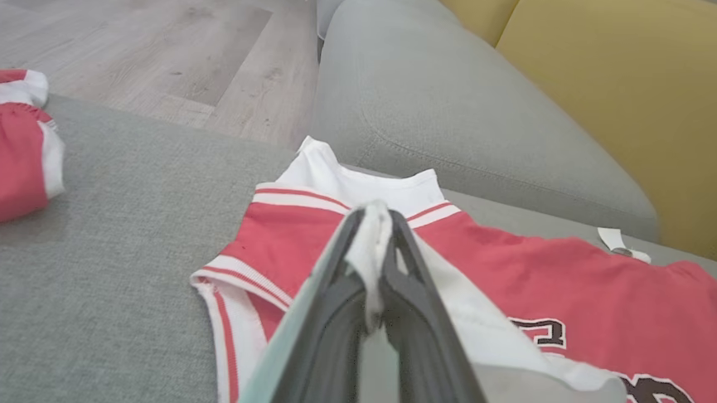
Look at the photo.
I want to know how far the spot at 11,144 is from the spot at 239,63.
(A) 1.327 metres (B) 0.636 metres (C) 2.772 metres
(A)
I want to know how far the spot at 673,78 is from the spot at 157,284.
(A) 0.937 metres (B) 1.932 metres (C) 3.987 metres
(A)
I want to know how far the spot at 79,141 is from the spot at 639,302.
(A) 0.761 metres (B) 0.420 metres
(B)
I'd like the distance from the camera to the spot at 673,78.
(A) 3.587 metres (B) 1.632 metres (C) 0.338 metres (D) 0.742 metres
(D)
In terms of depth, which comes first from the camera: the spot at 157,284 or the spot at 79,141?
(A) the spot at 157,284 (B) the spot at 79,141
(A)
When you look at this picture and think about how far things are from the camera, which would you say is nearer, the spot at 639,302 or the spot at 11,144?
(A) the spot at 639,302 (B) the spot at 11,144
(B)
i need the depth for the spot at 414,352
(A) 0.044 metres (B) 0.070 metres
(B)
